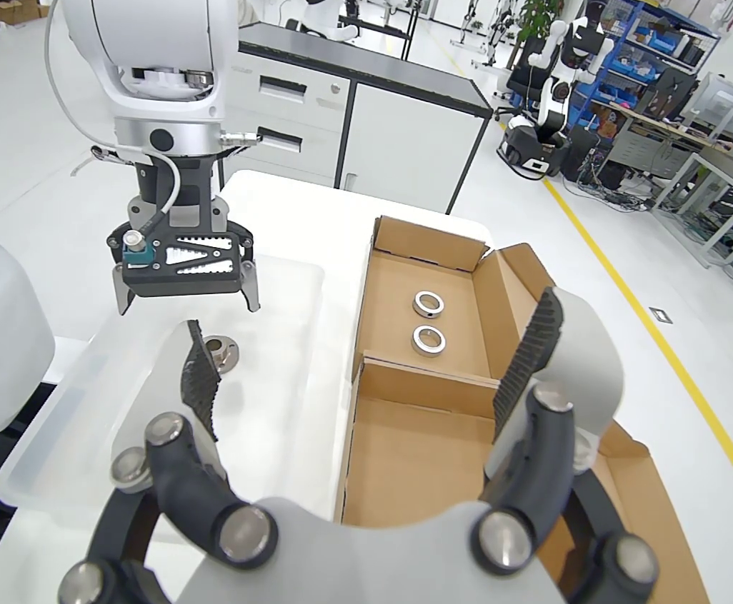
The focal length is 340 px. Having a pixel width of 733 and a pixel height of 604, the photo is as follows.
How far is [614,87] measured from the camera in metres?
4.017

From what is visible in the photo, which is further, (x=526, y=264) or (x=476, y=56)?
(x=476, y=56)

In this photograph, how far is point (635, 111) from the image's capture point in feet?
11.244

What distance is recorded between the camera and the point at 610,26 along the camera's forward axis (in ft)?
12.377

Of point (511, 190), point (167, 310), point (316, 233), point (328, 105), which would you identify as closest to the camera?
point (167, 310)

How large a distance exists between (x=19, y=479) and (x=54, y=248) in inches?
67.66

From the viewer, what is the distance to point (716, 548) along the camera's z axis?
109.7cm

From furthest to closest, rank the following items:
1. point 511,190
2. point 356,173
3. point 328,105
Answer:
point 511,190 > point 356,173 > point 328,105

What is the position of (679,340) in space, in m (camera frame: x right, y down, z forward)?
(1.911, 0.236, 1.946)

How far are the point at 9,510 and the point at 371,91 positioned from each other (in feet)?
3.343

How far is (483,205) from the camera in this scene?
265.9 centimetres

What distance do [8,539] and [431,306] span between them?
1.766 ft

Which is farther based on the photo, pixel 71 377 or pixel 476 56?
pixel 476 56

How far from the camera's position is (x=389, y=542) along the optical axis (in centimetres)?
5.8

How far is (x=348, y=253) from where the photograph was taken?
62.8 centimetres

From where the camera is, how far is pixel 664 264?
2633mm

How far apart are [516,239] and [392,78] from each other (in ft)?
5.878

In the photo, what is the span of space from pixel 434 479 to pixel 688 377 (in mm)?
2166

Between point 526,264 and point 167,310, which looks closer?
point 167,310

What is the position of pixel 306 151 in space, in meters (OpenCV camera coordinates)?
(-0.186, -0.446, 1.021)

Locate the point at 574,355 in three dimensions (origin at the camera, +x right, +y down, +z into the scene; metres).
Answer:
(0.051, 0.013, 0.082)

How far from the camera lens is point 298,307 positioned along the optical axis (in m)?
0.514

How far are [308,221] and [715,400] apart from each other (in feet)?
7.516
